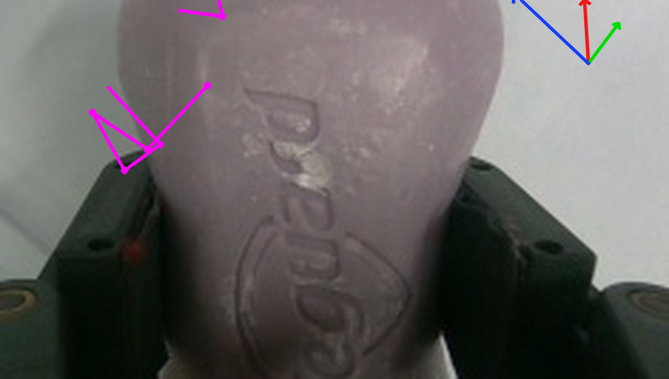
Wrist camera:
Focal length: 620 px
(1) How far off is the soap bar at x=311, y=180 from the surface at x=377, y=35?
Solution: 1.9 cm
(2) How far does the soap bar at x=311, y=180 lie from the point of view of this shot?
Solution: 7.6 cm
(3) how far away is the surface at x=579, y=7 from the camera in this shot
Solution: 13.8 cm
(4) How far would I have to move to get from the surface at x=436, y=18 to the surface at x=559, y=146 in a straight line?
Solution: 7.7 cm
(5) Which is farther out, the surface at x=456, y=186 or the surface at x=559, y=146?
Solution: The surface at x=559, y=146
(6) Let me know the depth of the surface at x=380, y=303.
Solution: 8.1 cm
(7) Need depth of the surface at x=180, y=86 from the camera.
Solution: 7.4 cm
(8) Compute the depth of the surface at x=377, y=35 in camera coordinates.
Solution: 7.3 cm
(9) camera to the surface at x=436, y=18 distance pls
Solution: 7.6 cm
